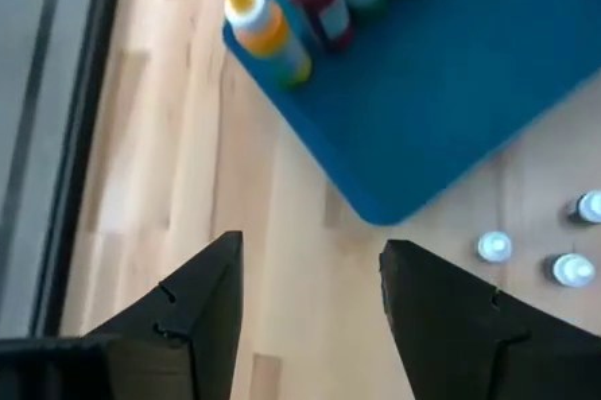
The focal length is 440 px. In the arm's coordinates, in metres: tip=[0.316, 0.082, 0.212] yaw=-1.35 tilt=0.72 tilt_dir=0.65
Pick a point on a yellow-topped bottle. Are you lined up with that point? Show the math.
Yellow-topped bottle: pixel (266, 37)
Where the gripper would land if lowered vertically: (397, 286)
Gap right in the image ≈ -0.059 m
Gap up in the image ≈ 0.151 m
Image right, in the arm's axes = (cos(yaw), sin(yaw)) = (cos(-1.35), sin(-1.35)) = (0.219, -0.976)
Image up, in the arm's axes = (-sin(yaw), cos(yaw)) = (0.976, 0.219)
Move = gap right * image right + gap up * image up = -0.059 * (0.219, -0.976) + 0.151 * (0.976, 0.219) = (0.134, 0.091) m
New position = tip + move = (0.316, 0.082) + (0.134, 0.091) = (0.450, 0.173) m
Distance to move = sqrt(0.134^2 + 0.091^2) = 0.162 m
Lined up (within 0.02 m)? 0.162 >= 0.02, so no
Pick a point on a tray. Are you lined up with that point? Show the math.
Tray: pixel (535, 3)
Where the gripper would land if lowered vertically: (397, 286)
Gap right in the image ≈ 0.109 m
Gap up in the image ≈ 0.186 m
Image right, in the arm's axes = (cos(yaw), sin(yaw)) = (cos(-1.35), sin(-1.35)) = (0.219, -0.976)
Image up, in the arm's axes = (-sin(yaw), cos(yaw)) = (0.976, 0.219)
Move = gap right * image right + gap up * image up = 0.109 * (0.219, -0.976) + 0.186 * (0.976, 0.219) = (0.205, -0.066) m
New position = tip + move = (0.316, 0.082) + (0.205, -0.066) = (0.521, 0.016) m
Distance to move = sqrt(0.205^2 + (-0.066)^2) = 0.215 m
Lined up (within 0.02 m)? 0.215 >= 0.02, so no
